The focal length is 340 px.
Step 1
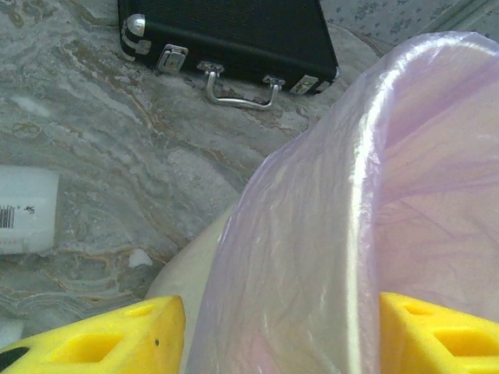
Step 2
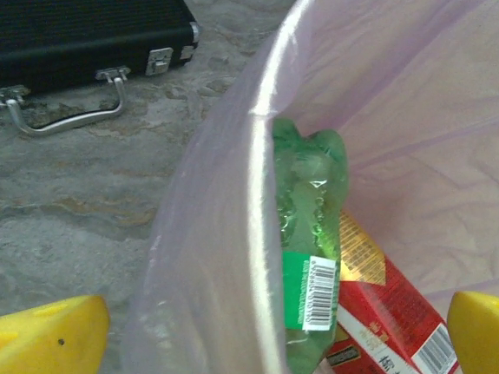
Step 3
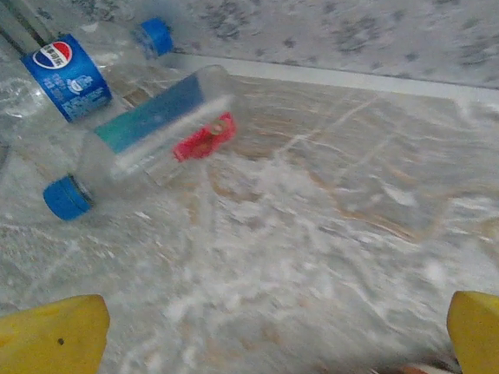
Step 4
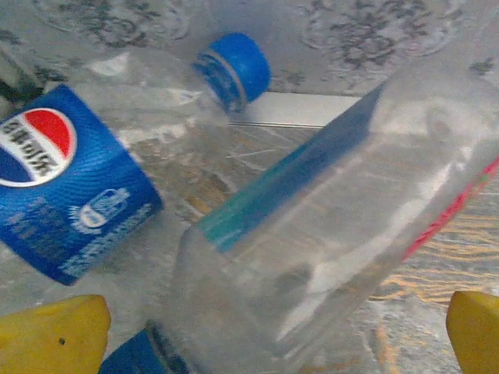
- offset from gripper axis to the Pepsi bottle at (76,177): Left by 59 millimeters and up by 31 millimeters
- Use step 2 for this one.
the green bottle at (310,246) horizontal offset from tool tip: Right by 16 millimeters
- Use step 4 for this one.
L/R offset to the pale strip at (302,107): Right by 13 millimeters
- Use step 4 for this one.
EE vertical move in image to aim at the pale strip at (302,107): Up
